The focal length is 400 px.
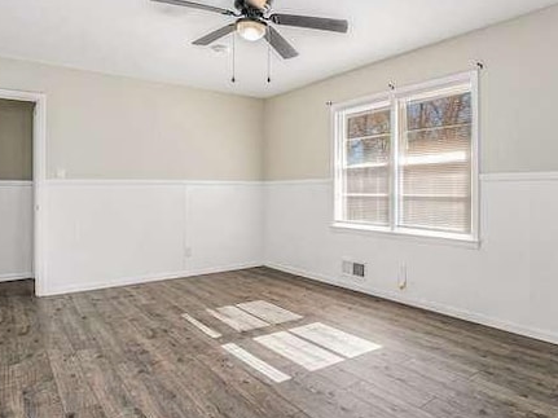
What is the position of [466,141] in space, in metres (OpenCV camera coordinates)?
(1.74, -0.62, 3.55)

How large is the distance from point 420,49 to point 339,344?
2.90 meters

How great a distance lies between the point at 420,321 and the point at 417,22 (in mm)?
2604

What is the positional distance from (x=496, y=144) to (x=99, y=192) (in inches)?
173

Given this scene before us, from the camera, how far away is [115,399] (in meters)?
2.38

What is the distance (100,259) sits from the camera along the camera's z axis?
503 centimetres

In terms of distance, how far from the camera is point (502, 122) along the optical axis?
320 cm

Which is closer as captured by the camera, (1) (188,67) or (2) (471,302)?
(2) (471,302)

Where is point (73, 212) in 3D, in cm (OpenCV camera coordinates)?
(-237, 4, 488)

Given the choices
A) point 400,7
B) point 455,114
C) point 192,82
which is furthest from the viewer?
point 192,82

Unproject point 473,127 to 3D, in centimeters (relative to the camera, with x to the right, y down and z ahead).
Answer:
(173, -73, 341)

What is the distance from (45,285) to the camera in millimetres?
4738

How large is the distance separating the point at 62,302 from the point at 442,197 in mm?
4068

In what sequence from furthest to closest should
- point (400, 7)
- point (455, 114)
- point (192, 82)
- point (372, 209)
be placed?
point (192, 82)
point (372, 209)
point (455, 114)
point (400, 7)

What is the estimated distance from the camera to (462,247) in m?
3.50

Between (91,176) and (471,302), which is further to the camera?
(91,176)

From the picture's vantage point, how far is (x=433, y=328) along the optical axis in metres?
3.34

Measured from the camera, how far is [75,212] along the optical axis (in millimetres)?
4889

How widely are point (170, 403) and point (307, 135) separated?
3.87 meters

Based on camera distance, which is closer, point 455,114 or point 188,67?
point 455,114

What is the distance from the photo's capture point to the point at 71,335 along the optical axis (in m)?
3.44

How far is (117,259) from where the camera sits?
514 centimetres

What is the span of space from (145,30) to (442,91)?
2791 millimetres
